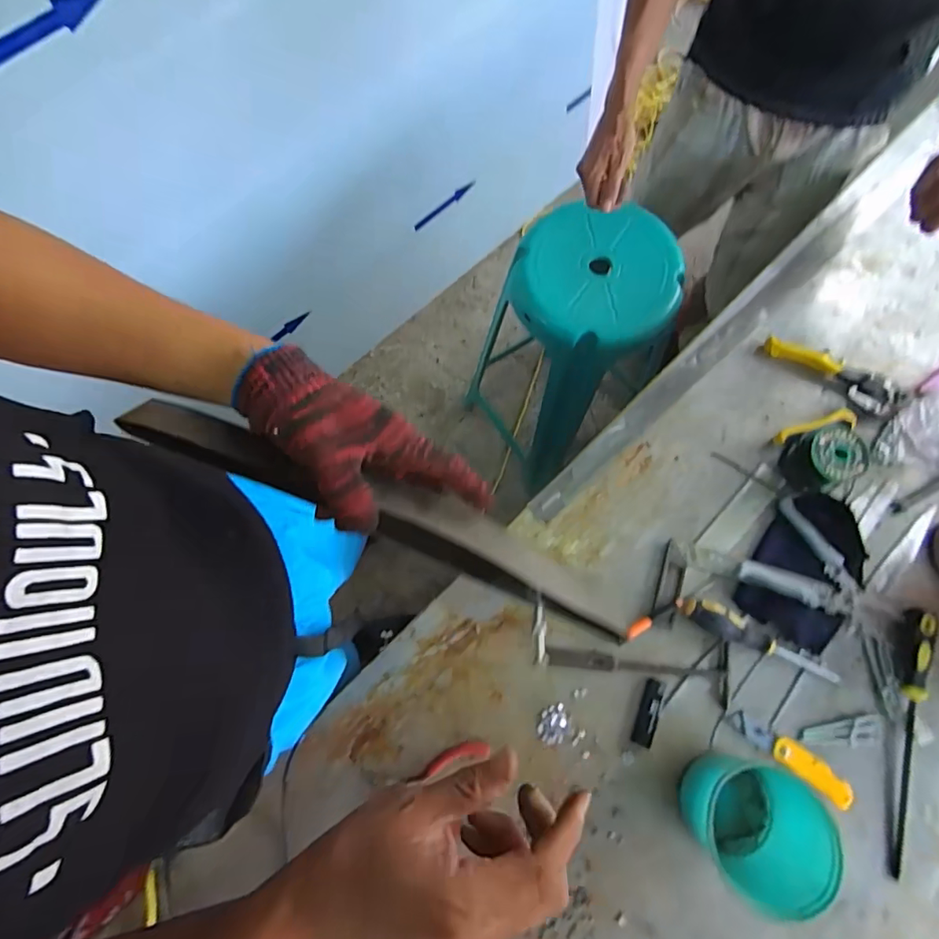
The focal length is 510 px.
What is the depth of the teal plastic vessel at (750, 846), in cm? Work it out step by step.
Edges: (705, 751), (827, 909)
Physical size across the view ≈ 21.1 cm
Size in the image = √((827 − 705)² + (909 − 751)²) = 200 px
Distance from the camera = focal length × physical size / size in the image = 510 × 21.1 / 200 = 53.8 cm
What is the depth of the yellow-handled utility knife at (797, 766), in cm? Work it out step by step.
Edges: (727, 710), (852, 805)
Physical size across the view ≈ 18.1 cm
Size in the image = √((852 − 727)² + (805 − 710)²) = 157 px
Distance from the camera = focal length × physical size / size in the image = 510 × 18.1 / 157 = 58.8 cm
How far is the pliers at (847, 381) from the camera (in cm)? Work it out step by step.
Edges: (767, 338), (897, 411)
Physical size across the view ≈ 20.7 cm
Size in the image = √((897 − 767)² + (411 − 338)²) = 149 px
Distance from the camera = focal length × physical size / size in the image = 510 × 20.7 / 149 = 70.9 cm
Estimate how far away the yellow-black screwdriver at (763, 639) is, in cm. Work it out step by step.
Edges: (678, 601), (840, 679)
Physical size across the view ≈ 21.7 cm
Size in the image = √((840 − 678)² + (679 − 601)²) = 180 px
Distance from the camera = focal length × physical size / size in the image = 510 × 21.7 / 180 = 61.5 cm
